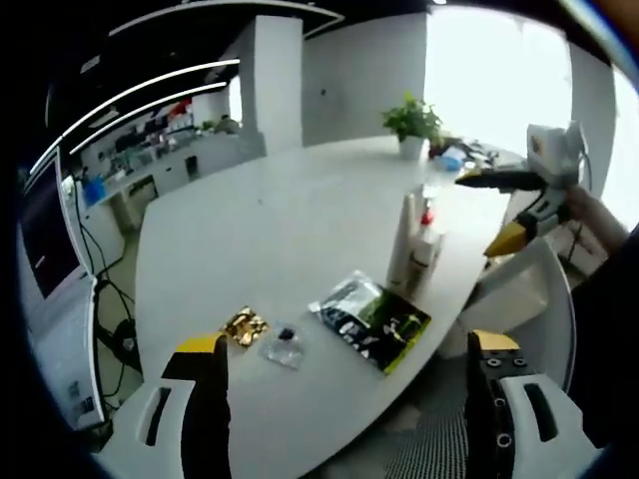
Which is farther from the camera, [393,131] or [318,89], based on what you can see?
[318,89]

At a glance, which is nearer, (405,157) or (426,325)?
(426,325)

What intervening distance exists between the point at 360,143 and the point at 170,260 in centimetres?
130.8

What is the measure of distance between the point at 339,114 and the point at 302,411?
3.167 m

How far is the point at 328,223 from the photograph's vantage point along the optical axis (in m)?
0.514

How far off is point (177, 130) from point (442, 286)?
217.90 inches

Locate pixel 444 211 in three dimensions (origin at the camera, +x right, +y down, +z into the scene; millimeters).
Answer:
(313, -103, 571)

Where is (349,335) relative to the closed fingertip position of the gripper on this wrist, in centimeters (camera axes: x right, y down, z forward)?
(1.7, 7.7, 15.6)

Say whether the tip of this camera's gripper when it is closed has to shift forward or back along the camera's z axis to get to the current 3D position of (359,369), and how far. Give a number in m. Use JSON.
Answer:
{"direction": "forward", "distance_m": 0.116}

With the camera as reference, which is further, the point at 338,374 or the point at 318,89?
the point at 318,89

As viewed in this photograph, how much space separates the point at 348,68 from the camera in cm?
207.8

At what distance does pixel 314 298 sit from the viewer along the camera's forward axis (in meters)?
0.335

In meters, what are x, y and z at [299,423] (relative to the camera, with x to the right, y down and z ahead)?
(-0.048, 0.210, 0.180)

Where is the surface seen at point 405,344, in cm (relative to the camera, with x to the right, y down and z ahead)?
(9.3, 13.9, 26.4)

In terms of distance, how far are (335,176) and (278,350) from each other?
66.4 centimetres

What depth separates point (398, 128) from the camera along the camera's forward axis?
3.175ft

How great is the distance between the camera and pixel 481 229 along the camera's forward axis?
1.632ft

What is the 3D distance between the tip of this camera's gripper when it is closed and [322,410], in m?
0.164

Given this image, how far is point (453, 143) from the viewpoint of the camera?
3.343 ft

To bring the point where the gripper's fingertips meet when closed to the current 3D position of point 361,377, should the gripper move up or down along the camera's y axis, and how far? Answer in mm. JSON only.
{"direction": "down", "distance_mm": 118}

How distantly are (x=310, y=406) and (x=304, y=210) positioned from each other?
0.474m

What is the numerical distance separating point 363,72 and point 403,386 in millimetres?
3004

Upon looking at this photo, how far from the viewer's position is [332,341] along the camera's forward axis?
275 millimetres

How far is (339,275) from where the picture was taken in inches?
14.77

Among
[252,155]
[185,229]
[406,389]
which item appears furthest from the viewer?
[252,155]

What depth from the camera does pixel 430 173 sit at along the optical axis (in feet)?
2.798

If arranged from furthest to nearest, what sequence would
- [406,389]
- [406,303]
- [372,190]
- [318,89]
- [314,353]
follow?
[318,89], [372,190], [406,303], [314,353], [406,389]
